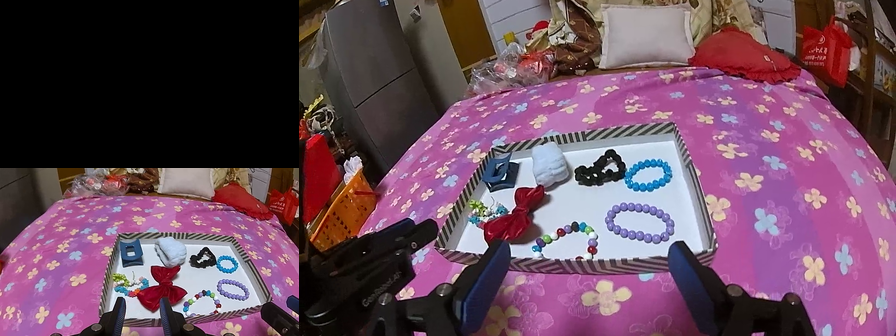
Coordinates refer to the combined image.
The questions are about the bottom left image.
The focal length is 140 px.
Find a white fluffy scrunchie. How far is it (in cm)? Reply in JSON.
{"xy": [171, 251], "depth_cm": 28.3}
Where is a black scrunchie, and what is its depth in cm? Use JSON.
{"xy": [202, 258], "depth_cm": 32.6}
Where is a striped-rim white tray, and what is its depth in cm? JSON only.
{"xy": [203, 319], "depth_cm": 19.0}
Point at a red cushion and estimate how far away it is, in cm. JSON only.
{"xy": [242, 199], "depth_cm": 60.9}
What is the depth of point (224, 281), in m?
0.26
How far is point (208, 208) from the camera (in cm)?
52.8
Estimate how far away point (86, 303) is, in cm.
24.4
